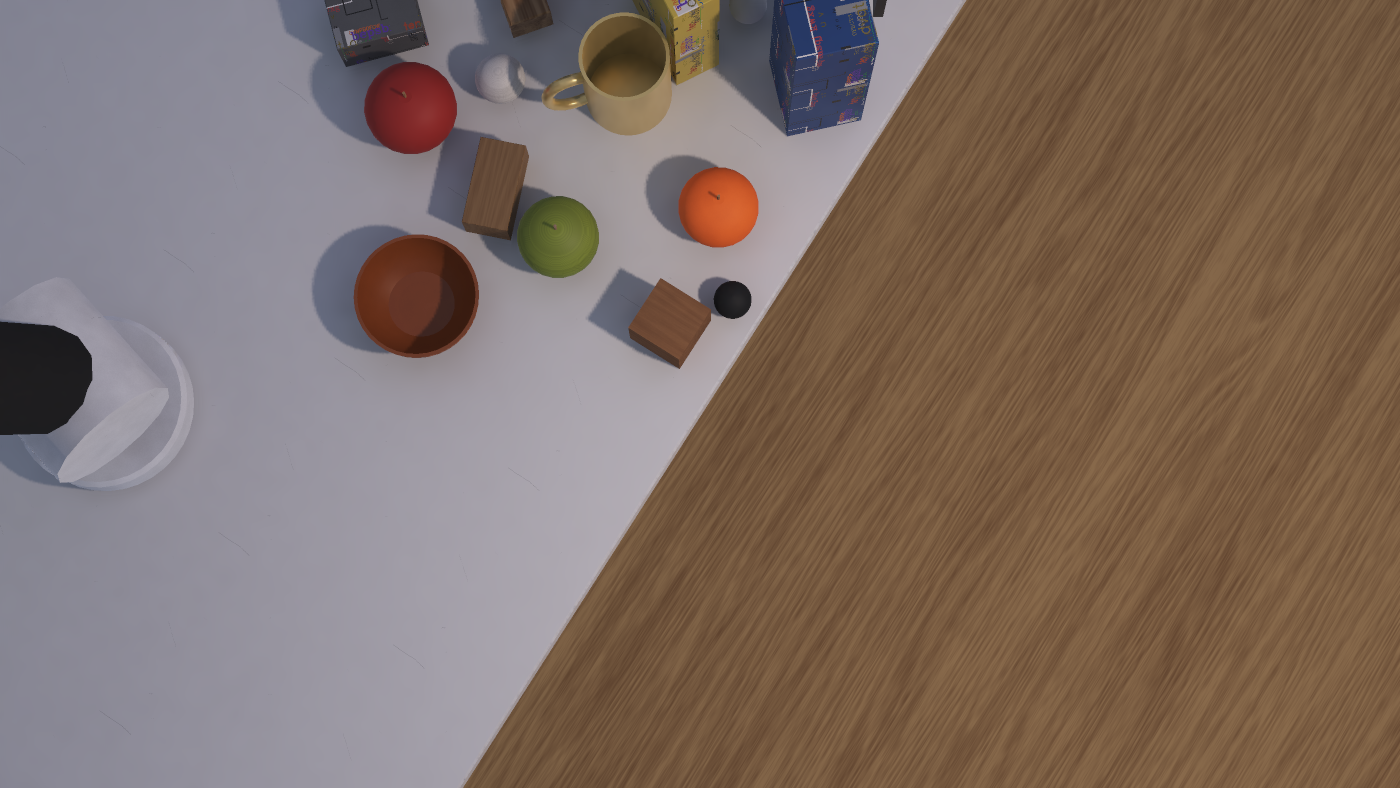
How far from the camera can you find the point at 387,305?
6.592ft

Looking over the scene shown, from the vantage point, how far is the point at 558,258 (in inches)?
77.28

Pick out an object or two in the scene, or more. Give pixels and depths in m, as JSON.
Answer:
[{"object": "block", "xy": [670, 323], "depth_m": 1.960}, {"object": "box", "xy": [822, 61], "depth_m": 1.833}]

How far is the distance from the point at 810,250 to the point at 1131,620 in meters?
0.55

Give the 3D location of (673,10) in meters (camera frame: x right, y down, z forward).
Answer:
(-0.021, -0.300, 1.860)

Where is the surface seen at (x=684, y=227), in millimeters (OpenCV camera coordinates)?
(-13, -139, 1990)

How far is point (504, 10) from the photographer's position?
2.02 meters

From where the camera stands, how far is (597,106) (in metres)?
1.98

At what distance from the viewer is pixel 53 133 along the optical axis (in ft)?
6.69

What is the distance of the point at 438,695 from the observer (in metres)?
1.96

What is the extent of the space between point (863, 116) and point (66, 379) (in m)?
0.71

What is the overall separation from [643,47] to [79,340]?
53.4cm

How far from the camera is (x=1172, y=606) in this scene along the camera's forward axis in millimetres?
2659

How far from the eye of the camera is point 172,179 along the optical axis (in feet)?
6.67

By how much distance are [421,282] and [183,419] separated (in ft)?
0.75

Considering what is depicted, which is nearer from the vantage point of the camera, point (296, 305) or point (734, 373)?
point (296, 305)

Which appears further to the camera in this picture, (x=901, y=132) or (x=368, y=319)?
(x=901, y=132)
